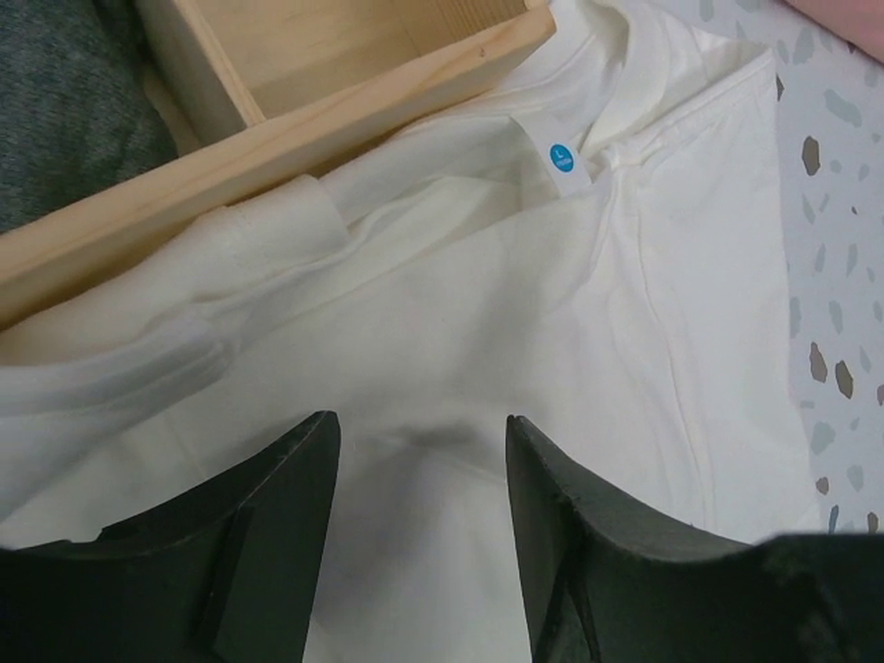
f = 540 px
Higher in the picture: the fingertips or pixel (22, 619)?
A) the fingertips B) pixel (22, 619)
A
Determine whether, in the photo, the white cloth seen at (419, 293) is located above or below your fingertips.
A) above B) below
A
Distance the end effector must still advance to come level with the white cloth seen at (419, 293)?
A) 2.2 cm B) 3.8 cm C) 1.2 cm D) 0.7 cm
B
